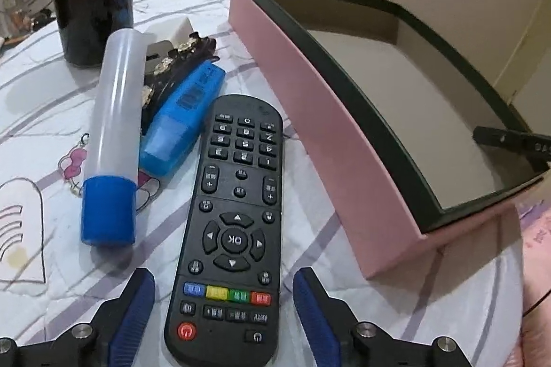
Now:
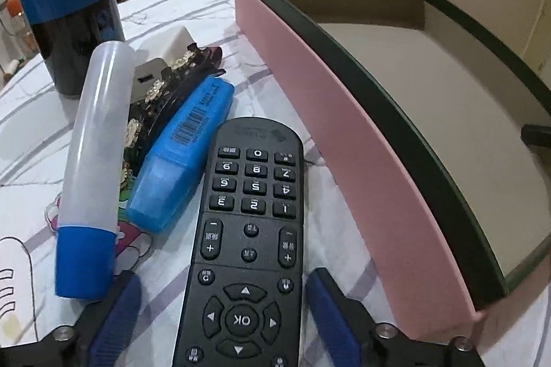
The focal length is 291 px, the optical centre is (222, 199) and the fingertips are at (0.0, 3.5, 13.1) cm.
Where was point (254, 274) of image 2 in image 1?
[244, 206]
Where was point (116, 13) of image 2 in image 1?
out of view
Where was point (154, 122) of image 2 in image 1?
[163, 90]
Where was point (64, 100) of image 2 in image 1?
[72, 69]
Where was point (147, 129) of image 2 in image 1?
[157, 95]
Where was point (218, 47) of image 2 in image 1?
[213, 39]
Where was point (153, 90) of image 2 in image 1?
[162, 65]
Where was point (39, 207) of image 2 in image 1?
[51, 154]
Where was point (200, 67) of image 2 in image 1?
[199, 52]
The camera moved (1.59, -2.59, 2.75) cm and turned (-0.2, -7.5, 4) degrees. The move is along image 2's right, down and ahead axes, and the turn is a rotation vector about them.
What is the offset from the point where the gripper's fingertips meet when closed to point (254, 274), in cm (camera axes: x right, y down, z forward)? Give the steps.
Same point in image 1: (244, 206)
Lens distortion: small
Corrected for the turn = (244, 206) rotated by (0.2, 7.5, -4) degrees = (283, 202)
Disparity in y = 202 − 274 = -72 px
Pixels from centre = 202 − 199 = 3 px
Depth = (focal length × move down − pixels from centre × move ahead) ÷ disparity = (291 × (-2.59) − 3 × 2.75) ÷ (-72) = (-753.69 − 8.25) ÷ (-72) = -761.94 ÷ (-72) = 10.6 cm
Right of the camera = (x − centre x) × depth ÷ focal length = (254 − 222) × 10.6 ÷ 291 = 1.2 cm
Down from the camera = (y − centre y) × depth ÷ focal length = (274 − 199) × 10.6 ÷ 291 = 2.7 cm
Offset = (right, down, depth) − fingertips = (1.2, 2.7, 10.6) − (0.0, 3.5, 13.1) = (1.2, -0.8, -2.5) cm
Is that point where the fingertips would close? maybe
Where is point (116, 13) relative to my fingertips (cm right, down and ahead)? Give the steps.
Same point in image 1: out of view, so can't triangulate
Depth ≈ 16.5 cm
Right of the camera ≈ -7.5 cm
Down from the camera ≈ -13.2 cm
Offset = (right, down, depth) − fingertips = (-7.5, -13.2, 16.5) − (0.0, 3.5, 13.1) = (-7.5, -16.7, 3.4) cm
Is that point where the fingertips would close? no
